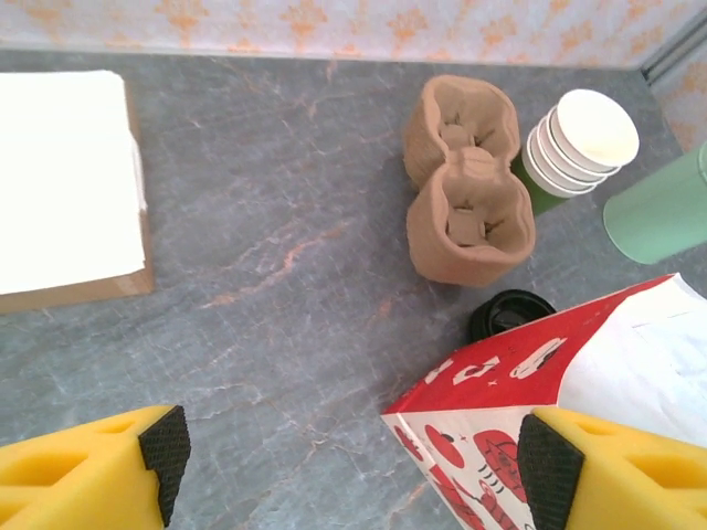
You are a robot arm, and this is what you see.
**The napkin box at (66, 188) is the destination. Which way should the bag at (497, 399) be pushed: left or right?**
Left.

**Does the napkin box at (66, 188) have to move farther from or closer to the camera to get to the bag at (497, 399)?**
Closer.

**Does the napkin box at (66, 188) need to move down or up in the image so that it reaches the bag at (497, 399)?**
Down.

